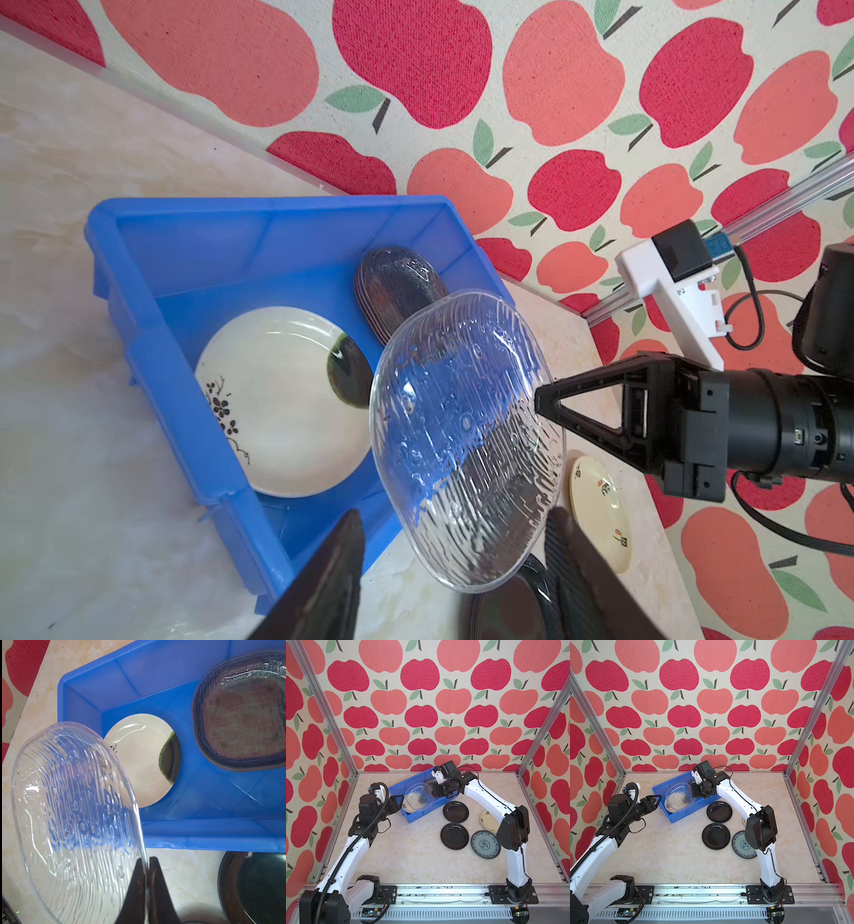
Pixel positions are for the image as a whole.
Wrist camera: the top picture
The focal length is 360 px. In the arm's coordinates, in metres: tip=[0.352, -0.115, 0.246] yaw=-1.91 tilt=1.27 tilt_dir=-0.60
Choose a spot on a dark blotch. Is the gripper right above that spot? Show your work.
Dark blotch: pixel (350, 373)
Spot straight below the gripper: (262, 587)
Offset right in the image ≈ 0.049 m
Offset up in the image ≈ 0.170 m
Image right, in the arm's axes = (cos(yaw), sin(yaw)) = (cos(-1.91), sin(-1.91)) = (-0.333, -0.943)
Image up, in the arm's axes = (-sin(yaw), cos(yaw)) = (0.943, -0.333)
Move = offset right * image right + offset up * image up = 0.049 * (-0.333, -0.943) + 0.170 * (0.943, -0.333) = (0.144, -0.103) m
New position = tip + move = (0.352, -0.115) + (0.144, -0.103) = (0.496, -0.218) m
Length of the move = sqrt(0.144^2 + (-0.103)^2) = 0.177 m
Lined up (within 0.02 m)? 0.177 >= 0.02, so no
